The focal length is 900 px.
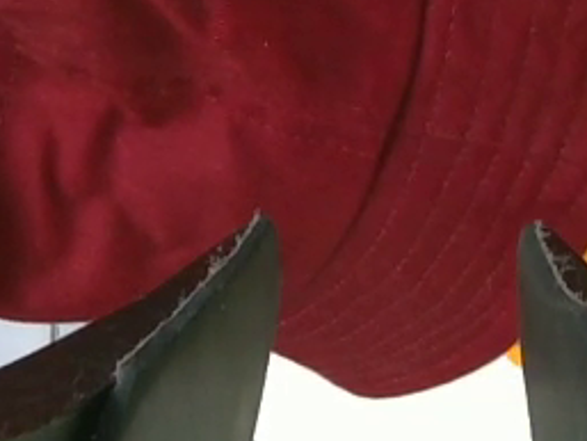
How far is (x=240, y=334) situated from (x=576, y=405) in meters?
0.046

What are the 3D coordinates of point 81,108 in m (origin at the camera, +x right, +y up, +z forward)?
(-0.042, 0.023, 0.189)

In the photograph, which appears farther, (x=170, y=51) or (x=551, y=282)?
(x=170, y=51)

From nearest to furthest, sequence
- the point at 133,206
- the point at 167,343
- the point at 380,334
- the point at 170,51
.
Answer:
the point at 167,343, the point at 170,51, the point at 133,206, the point at 380,334

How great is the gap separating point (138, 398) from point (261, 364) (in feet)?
0.186

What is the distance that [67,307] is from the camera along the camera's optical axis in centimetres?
21.5

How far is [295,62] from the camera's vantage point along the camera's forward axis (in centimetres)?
16.8

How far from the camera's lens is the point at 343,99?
0.174m

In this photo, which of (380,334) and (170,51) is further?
(380,334)

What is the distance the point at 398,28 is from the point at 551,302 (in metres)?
0.076

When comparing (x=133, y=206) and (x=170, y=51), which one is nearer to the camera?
(x=170, y=51)

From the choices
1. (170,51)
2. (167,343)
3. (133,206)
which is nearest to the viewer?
(167,343)

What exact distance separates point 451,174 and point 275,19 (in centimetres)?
5.1

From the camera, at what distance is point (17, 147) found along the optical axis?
0.195 metres

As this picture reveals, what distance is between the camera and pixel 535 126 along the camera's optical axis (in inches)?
7.10

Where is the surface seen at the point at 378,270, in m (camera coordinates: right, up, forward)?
(0.020, -0.011, 0.208)

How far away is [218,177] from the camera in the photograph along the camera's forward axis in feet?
0.620

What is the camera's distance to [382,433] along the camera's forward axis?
52.2 centimetres

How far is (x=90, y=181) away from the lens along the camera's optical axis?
0.659 ft

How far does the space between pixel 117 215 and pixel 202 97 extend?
4.0cm

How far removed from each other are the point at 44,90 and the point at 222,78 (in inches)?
1.52

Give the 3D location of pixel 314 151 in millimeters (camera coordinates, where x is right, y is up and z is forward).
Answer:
(4, 14, 182)

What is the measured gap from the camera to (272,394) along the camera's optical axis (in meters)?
0.626
